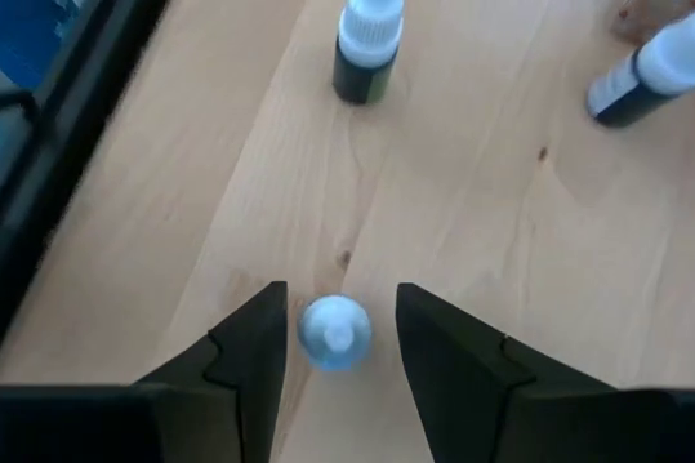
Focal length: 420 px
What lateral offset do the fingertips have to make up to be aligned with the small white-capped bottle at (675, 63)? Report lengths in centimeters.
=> Maybe 8.9cm to the right.
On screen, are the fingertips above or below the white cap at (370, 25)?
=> In the image, the fingertips are below the white cap at (370, 25).
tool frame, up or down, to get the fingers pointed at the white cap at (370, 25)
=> Shift up.
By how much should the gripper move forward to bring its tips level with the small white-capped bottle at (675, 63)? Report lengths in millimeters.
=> 25mm along the approach axis.
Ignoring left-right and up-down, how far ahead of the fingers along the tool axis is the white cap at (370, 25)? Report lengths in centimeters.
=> Around 2.5cm to go.
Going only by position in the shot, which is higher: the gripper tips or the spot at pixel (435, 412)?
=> In the shot, the gripper tips appear higher than the spot at pixel (435, 412).
